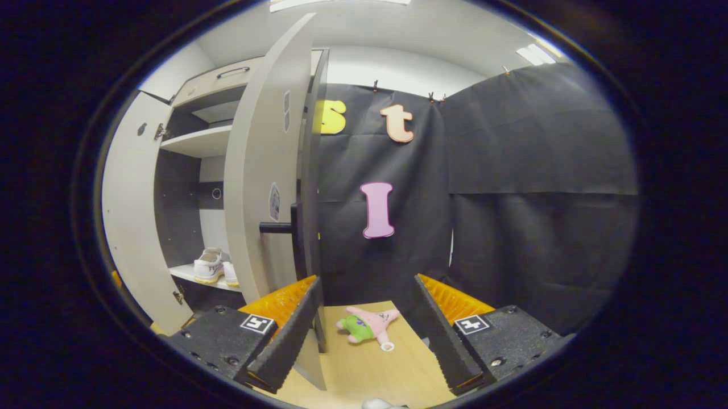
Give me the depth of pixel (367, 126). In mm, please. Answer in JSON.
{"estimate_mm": 933}

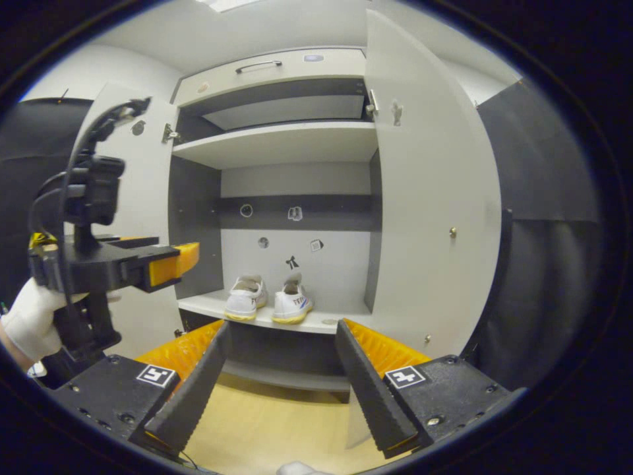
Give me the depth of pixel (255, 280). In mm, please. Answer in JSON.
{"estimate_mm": 499}

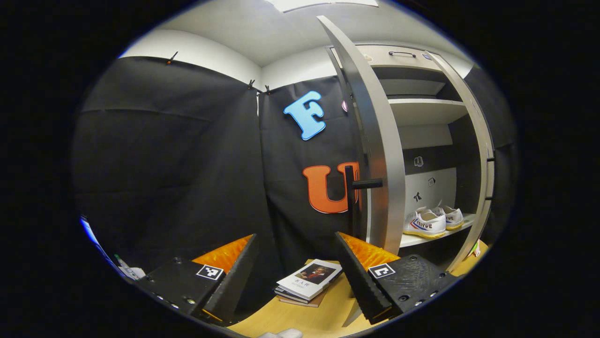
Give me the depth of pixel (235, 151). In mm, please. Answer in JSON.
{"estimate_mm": 803}

